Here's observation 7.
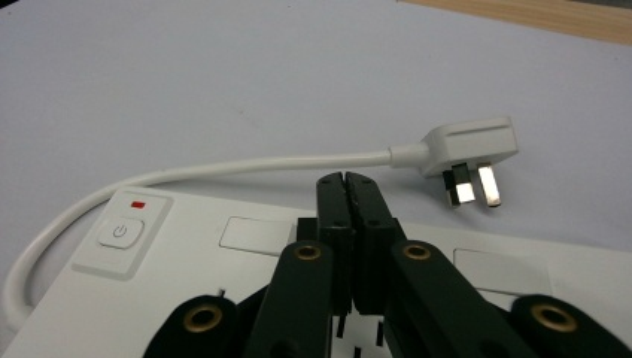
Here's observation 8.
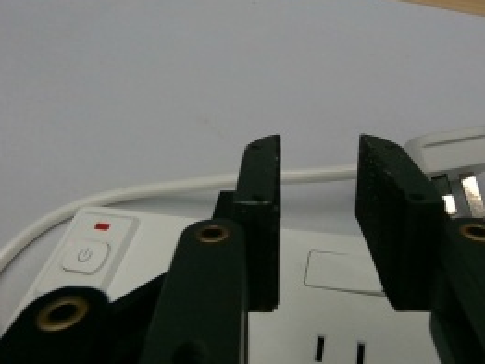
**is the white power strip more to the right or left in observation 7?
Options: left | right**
left

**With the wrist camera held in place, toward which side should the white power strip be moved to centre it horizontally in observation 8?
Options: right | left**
left

